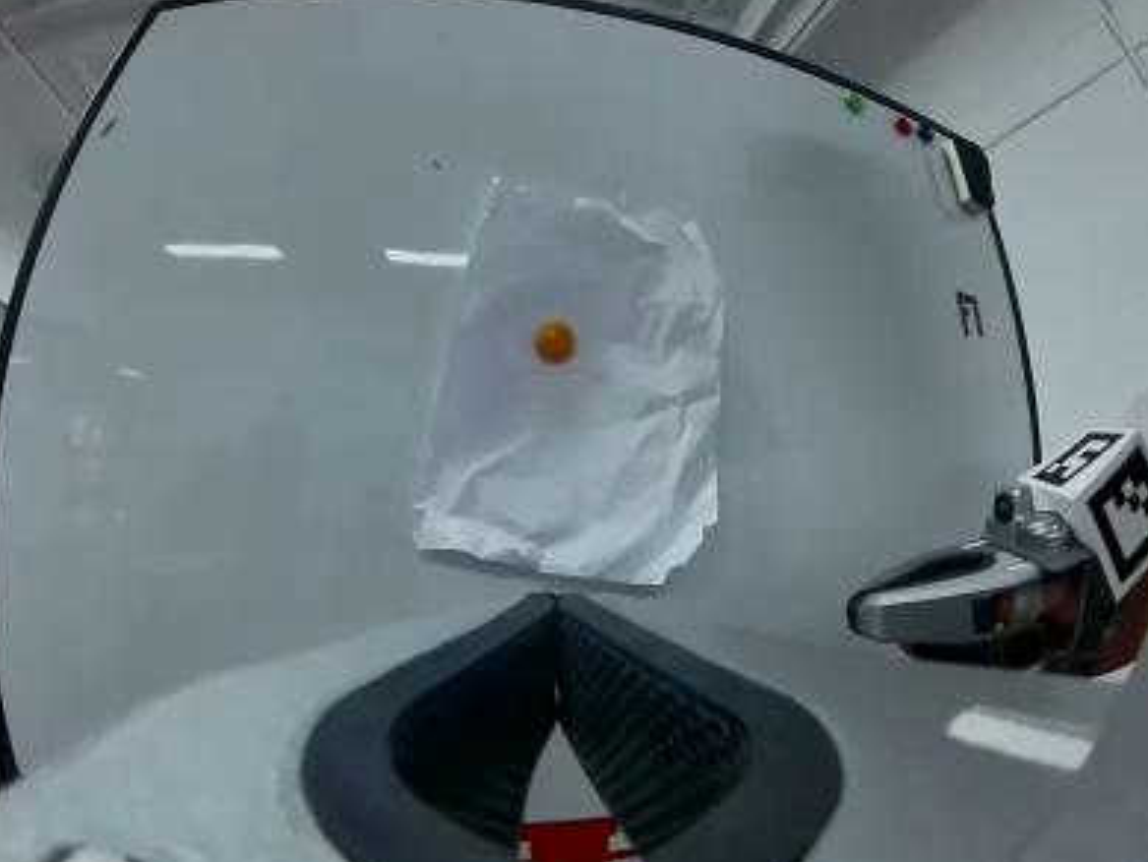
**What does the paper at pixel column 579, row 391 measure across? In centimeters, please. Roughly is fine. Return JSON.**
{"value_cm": 21}

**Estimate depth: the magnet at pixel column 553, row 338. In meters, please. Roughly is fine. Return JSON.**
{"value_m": 0.34}

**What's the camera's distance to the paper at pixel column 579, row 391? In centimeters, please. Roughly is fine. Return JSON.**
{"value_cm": 33}

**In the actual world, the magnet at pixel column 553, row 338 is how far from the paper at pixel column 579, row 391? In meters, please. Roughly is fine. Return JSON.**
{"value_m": 0.05}

